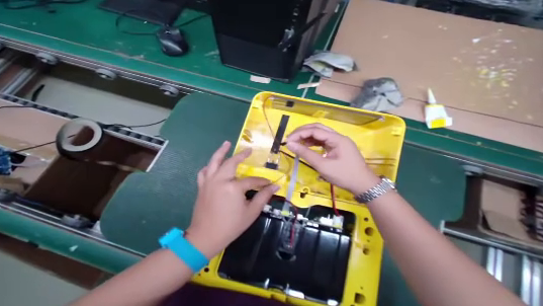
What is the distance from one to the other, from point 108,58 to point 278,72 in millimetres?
402

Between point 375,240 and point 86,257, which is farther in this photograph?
point 86,257

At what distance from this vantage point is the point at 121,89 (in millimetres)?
1569

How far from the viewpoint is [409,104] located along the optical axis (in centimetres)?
66.8

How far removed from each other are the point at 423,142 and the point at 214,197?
0.47m

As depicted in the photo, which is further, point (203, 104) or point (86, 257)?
point (203, 104)

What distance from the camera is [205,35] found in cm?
69.1

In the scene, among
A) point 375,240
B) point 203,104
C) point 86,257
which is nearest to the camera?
point 375,240

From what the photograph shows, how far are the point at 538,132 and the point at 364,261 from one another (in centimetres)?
53.0

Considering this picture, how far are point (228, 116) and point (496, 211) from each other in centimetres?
71.2

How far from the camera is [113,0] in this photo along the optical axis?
0.71 meters

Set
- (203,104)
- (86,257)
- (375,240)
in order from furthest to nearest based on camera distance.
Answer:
(203,104)
(86,257)
(375,240)

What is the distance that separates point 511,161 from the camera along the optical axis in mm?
684

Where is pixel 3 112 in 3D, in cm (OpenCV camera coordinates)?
(-89.9, -17.1, 100.0)

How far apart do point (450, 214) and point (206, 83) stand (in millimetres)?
579

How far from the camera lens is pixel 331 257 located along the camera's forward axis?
48.6 centimetres

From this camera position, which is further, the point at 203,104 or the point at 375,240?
the point at 203,104

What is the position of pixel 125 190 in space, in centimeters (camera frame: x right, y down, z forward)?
(-27.2, 8.8, 61.0)

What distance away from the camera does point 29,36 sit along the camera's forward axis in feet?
2.19

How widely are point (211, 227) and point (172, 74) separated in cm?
45.8

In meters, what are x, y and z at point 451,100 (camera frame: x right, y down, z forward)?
(0.386, -0.149, 0.685)

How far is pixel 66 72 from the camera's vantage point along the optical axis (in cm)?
147.2

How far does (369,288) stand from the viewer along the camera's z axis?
0.47 metres
